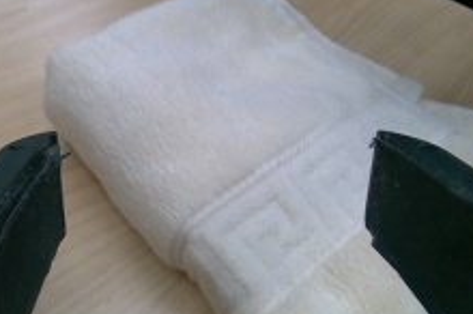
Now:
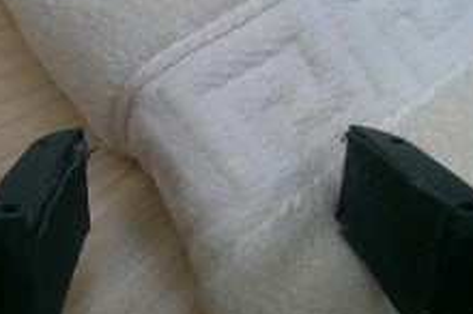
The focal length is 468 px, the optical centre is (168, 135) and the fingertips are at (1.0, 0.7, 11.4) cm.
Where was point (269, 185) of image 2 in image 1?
[268, 285]
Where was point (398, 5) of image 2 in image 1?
[336, 173]
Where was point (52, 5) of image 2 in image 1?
[133, 183]
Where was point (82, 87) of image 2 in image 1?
[153, 231]
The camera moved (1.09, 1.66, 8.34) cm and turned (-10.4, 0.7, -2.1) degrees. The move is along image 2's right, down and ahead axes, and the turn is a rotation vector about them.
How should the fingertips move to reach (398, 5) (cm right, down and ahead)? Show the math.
Same point in image 1: (336, 173)
Lens distortion: small
Without the rotation = (336, 173) rotated by (10.4, -0.7, 2.1) degrees = (330, 94)
Disparity in y = 94 − 5 = 89 px
Pixels from centre = 94 − 135 = -41 px
Depth = (focal length × move down − pixels from centre × move ahead) ÷ disparity = (468 × 1.66 − (-41) × 8.34) ÷ 89 = (776.88 − (-341.94)) ÷ 89 = 1118.82 ÷ 89 = 12.6 cm
Right of the camera = (x − centre x) × depth ÷ focal length = (398 − 168) × 12.6 ÷ 468 = 6.2 cm
Down from the camera = (y − centre y) × depth ÷ focal length = (5 − 135) × 12.6 ÷ 468 = -3.5 cm
From the fingertips = (right, down, depth) − fingertips = (6.2, -3.5, 12.6) − (1.0, 0.7, 11.4) = (5.2, -4.2, 1.2) cm
If I closed now, would that point be between the fingertips? no
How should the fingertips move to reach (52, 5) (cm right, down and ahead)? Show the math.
Same point in image 1: (133, 183)
Lens distortion: small
Without the rotation = (133, 183) rotated by (10.4, -0.7, 2.1) degrees = (127, 96)
Disparity in y = 96 − 5 = 91 px
Pixels from centre = 96 − 135 = -39 px
Depth = (focal length × move down − pixels from centre × move ahead) ÷ disparity = (468 × 1.66 − (-39) × 8.34) ÷ 91 = (776.88 − (-325.26)) ÷ 91 = 1102.14 ÷ 91 = 12.1 cm
Right of the camera = (x − centre x) × depth ÷ focal length = (52 − 168) × 12.1 ÷ 468 = -3.0 cm
Down from the camera = (y − centre y) × depth ÷ focal length = (5 − 135) × 12.1 ÷ 468 = -3.4 cm
From the fingertips = (right, down, depth) − fingertips = (-3.0, -3.4, 12.1) − (1.0, 0.7, 11.4) = (-4.0, -4.1, 0.7) cm
If I closed now, would that point be between the fingertips? no
